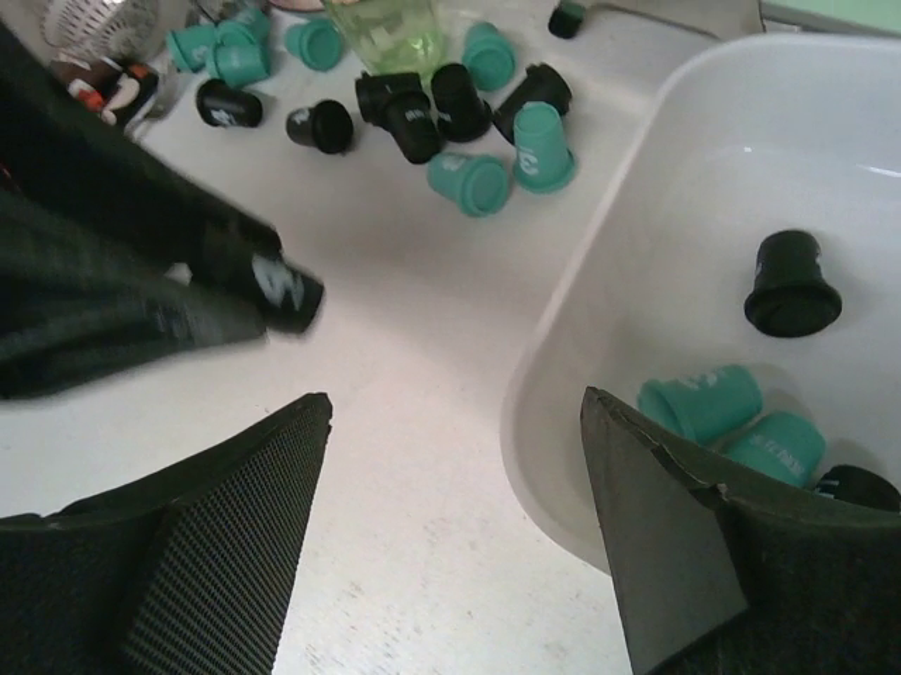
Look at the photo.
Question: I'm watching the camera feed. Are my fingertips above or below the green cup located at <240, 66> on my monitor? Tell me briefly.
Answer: In the photo, the fingertips are below the green cup located at <240, 66>.

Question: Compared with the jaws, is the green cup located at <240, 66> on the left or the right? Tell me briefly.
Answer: The answer is left.

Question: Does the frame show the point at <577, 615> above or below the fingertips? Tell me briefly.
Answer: The point at <577, 615> appears below the fingertips in the frame.

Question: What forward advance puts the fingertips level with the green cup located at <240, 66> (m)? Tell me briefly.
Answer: 0.366m.

